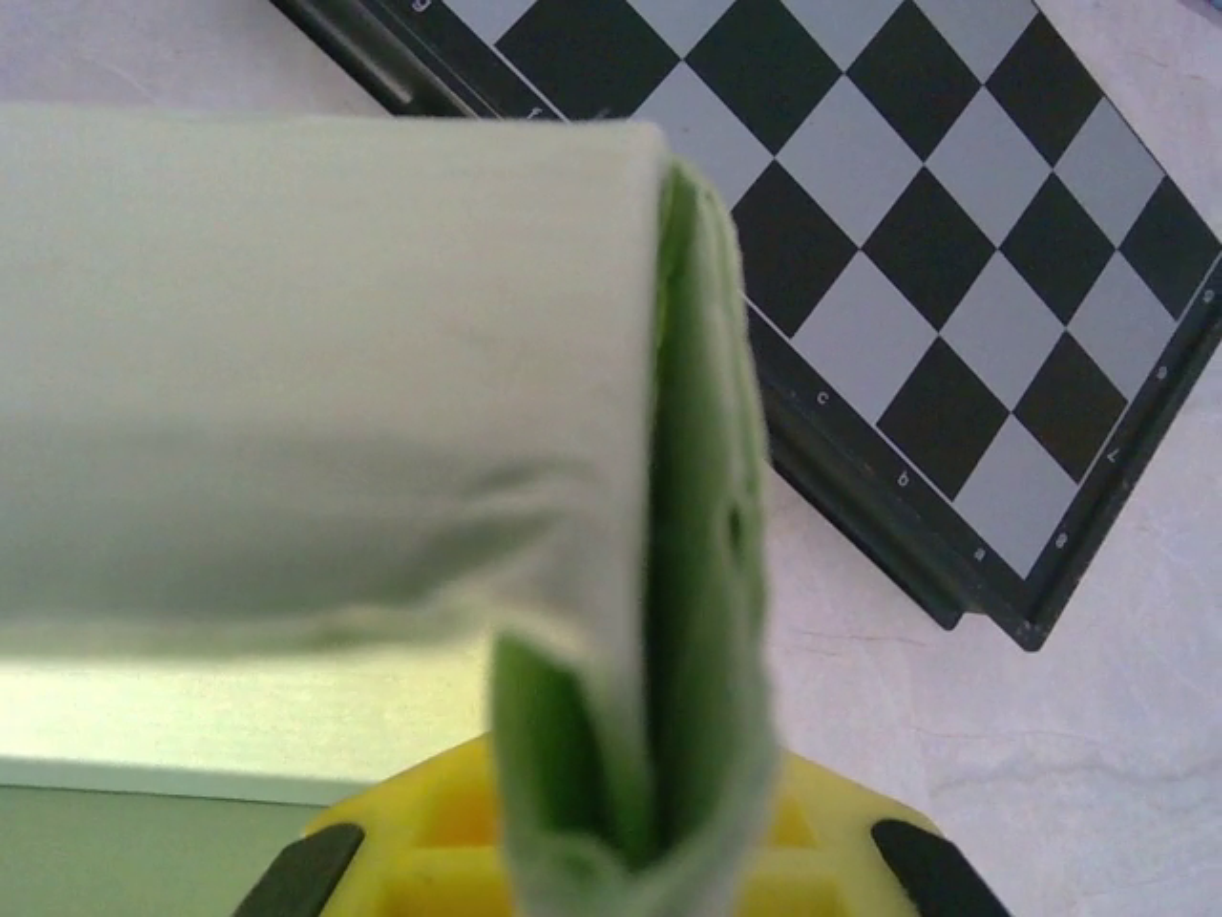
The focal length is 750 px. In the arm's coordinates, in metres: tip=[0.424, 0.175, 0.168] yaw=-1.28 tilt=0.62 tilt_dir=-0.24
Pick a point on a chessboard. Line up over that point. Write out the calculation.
Chessboard: pixel (986, 281)
Going straight down, the gripper lands at: (468, 621)
Error right in the image ≈ 0.173 m
Error up in the image ≈ 0.104 m
Image right, in the arm's axes = (cos(yaw), sin(yaw)) = (cos(-1.28), sin(-1.28)) = (0.287, -0.958)
Image up, in the arm's axes = (-sin(yaw), cos(yaw)) = (0.958, 0.287)
Move = error right × image right + error up × image up = 0.173 × (0.287, -0.958) + 0.104 × (0.958, 0.287) = (0.149, -0.136) m
New position = tip + move = (0.424, 0.175) + (0.149, -0.136) = (0.573, 0.039) m
Length of the move = √(0.149² + (-0.136)²) = 0.202 m
Lined up before moving (within 0.02 m)? 0.202 ≥ 0.02, so no
